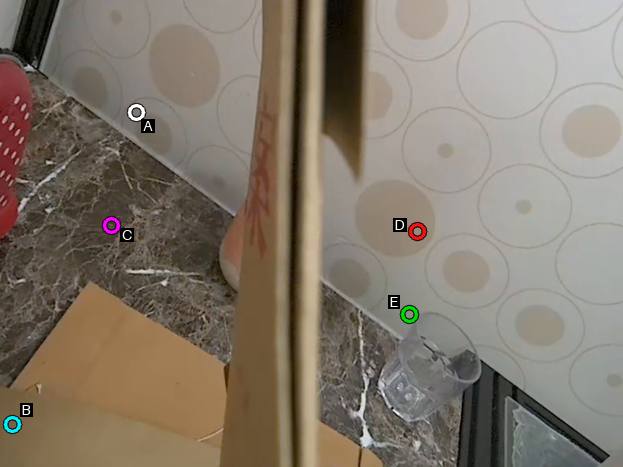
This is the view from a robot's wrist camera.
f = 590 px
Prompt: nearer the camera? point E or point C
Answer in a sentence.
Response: In the depth comparison of point E and point C, the closer one is point C.

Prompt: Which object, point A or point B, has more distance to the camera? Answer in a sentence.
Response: Between point A and point B, the greater distance from the camera belongs to point A.

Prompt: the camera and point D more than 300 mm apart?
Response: yes

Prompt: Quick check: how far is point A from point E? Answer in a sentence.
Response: The distance from point A to point E is 466 mm.

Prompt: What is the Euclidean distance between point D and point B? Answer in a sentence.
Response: The real-world distance between point D and point B is approximately 502 mm.

